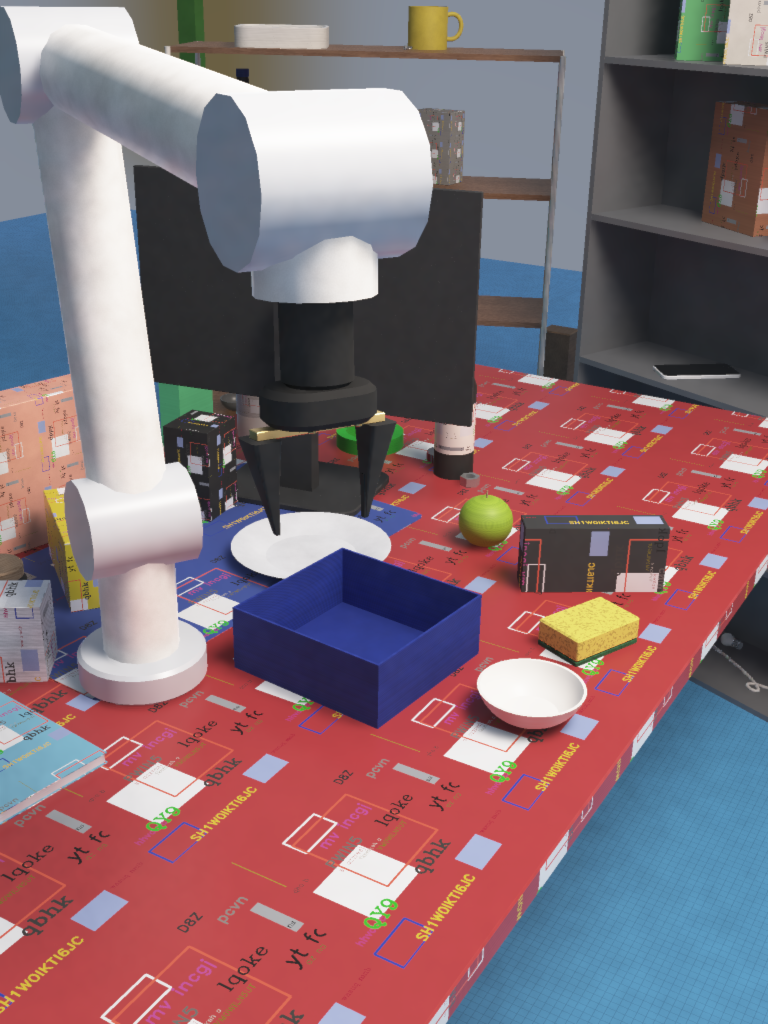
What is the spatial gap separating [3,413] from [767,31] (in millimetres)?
1444

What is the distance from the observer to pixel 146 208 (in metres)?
1.692

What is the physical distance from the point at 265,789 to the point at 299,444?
69.1cm

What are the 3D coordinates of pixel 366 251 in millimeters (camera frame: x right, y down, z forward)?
(-11, -157, 734)

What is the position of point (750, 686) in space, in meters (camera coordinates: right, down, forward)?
(0.736, 0.351, 2.442)

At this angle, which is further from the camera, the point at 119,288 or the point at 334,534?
the point at 334,534

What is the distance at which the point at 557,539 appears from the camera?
1.459 m

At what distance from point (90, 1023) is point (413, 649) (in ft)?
1.606

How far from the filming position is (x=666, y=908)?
187.0 centimetres

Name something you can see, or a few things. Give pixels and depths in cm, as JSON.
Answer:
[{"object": "plate", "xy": [305, 541], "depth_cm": 159.7}, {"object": "box", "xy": [205, 457], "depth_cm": 162.1}]

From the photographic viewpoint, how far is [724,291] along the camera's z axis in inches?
96.00

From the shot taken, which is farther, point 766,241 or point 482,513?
point 766,241

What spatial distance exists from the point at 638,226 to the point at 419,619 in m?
1.223

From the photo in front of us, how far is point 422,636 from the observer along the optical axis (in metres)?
1.237

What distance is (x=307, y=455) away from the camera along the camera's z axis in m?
1.716

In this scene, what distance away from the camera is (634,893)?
189.9 centimetres

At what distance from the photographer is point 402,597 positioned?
4.557 feet

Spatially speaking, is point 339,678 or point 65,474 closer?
point 339,678
